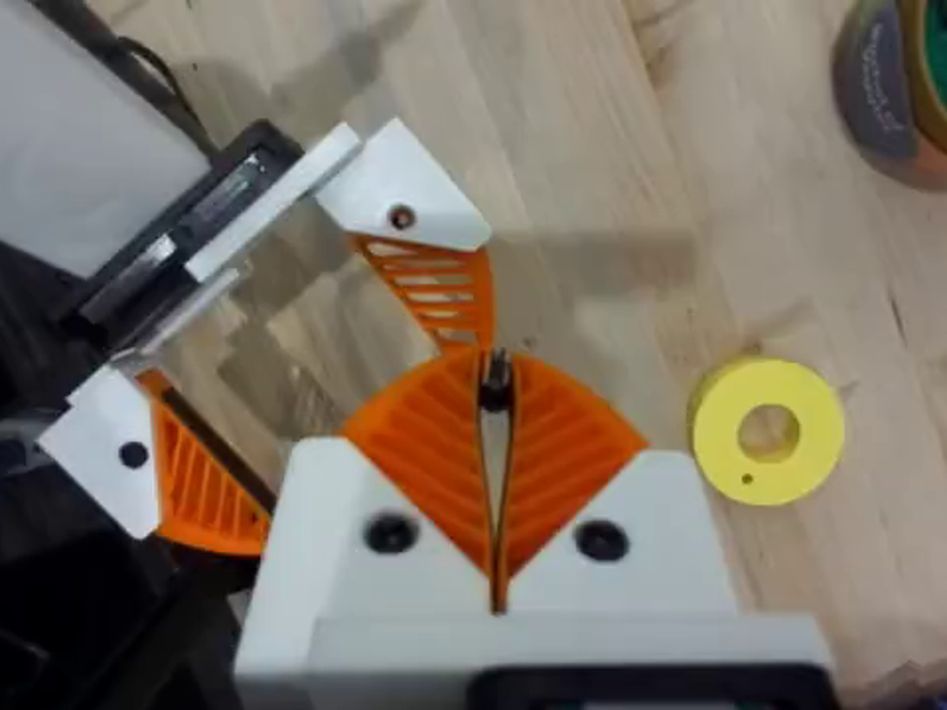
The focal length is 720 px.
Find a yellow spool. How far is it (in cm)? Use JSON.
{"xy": [756, 476], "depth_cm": 42.9}
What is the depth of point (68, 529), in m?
1.35
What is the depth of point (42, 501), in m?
1.34
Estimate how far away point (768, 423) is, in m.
0.44
